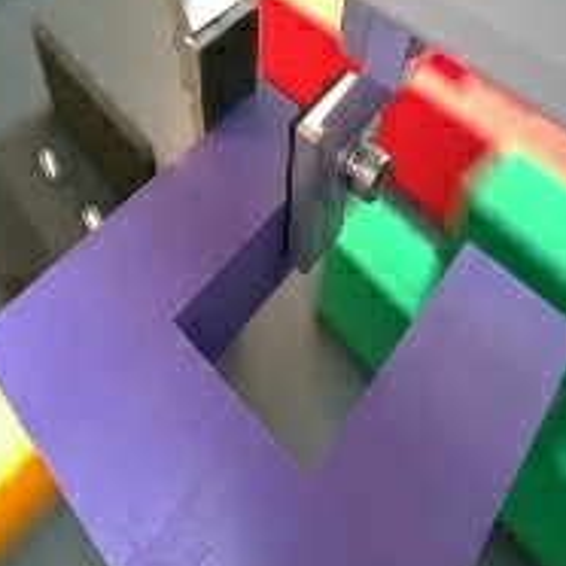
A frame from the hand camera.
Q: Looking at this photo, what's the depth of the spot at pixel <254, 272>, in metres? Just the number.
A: 0.143
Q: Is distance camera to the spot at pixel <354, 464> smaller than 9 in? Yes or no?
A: Yes.
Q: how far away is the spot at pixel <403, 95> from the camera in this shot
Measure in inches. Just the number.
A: 10.5
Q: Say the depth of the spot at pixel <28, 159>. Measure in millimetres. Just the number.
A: 285
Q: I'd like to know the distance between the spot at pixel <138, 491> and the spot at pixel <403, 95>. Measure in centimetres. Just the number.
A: 22.2
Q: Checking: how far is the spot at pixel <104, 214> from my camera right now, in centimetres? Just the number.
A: 26.8
